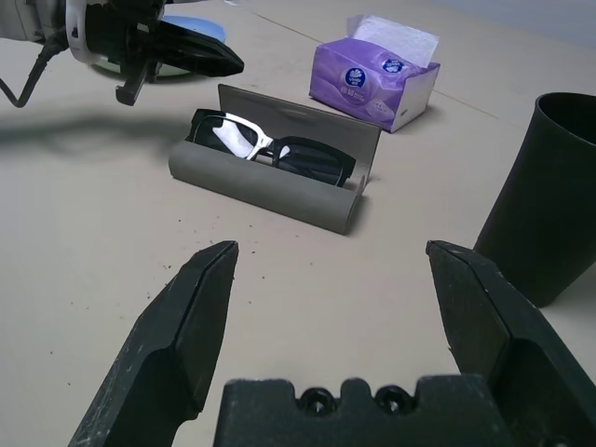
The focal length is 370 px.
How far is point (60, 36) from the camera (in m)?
0.273
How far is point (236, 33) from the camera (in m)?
0.620
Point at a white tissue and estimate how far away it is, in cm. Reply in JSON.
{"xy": [413, 44], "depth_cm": 38.8}
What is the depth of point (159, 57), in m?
0.291
